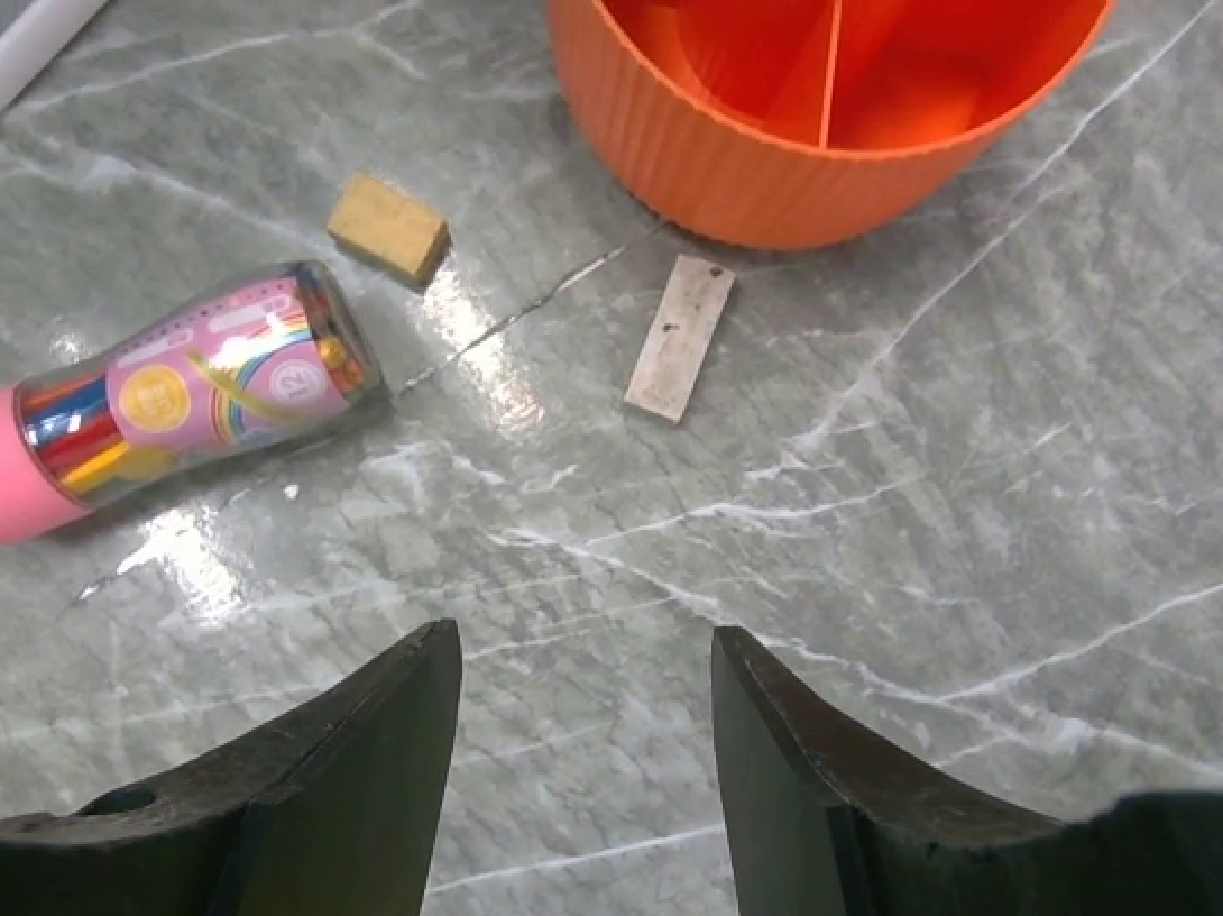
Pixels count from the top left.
**Question:** Jaw opening for the yellow eraser? Give it in centimeters. Digits only.
**Answer:** 2.3

**Question:** How long is the yellow eraser at its longest point? Give it in centimeters. Digits only.
**Answer:** 3.6

**Question:** how far away is the yellow eraser from the camera in this shot
Give it in centimeters. Digits only.
**Answer:** 28.3

